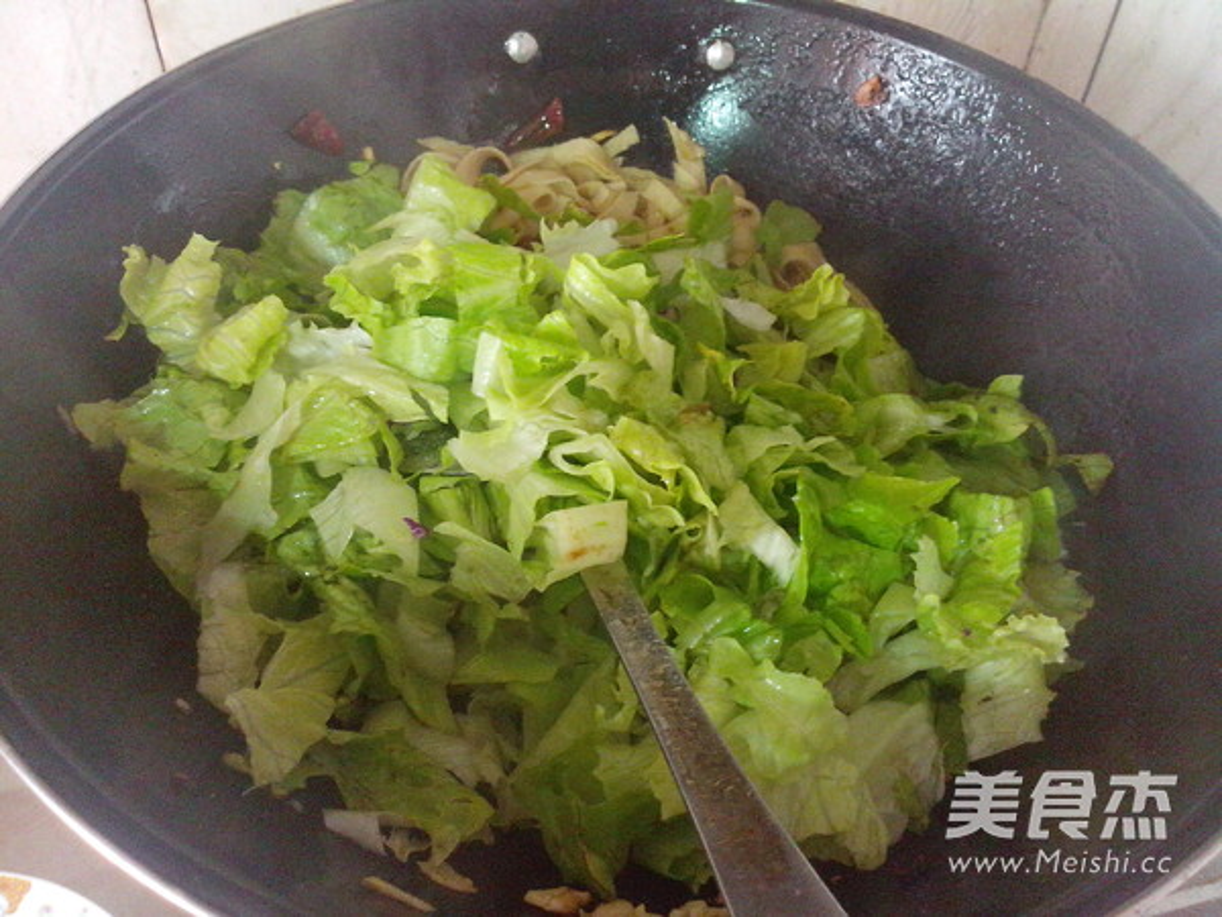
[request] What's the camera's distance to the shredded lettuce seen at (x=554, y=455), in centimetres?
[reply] The shredded lettuce seen at (x=554, y=455) lies at roughly 36.0 centimetres from the camera.
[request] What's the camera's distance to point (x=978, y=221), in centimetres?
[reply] Point (x=978, y=221) lies at roughly 43.0 centimetres from the camera.
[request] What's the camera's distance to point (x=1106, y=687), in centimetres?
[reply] Point (x=1106, y=687) lies at roughly 36.0 centimetres from the camera.
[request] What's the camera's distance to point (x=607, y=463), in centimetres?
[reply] Point (x=607, y=463) lies at roughly 35.6 centimetres from the camera.
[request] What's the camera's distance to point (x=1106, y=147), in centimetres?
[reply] Point (x=1106, y=147) lies at roughly 39.8 centimetres from the camera.
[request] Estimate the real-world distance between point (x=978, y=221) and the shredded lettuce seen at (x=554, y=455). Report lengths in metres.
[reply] The estimated distance from the shredded lettuce seen at (x=554, y=455) to point (x=978, y=221) is 0.155 metres.
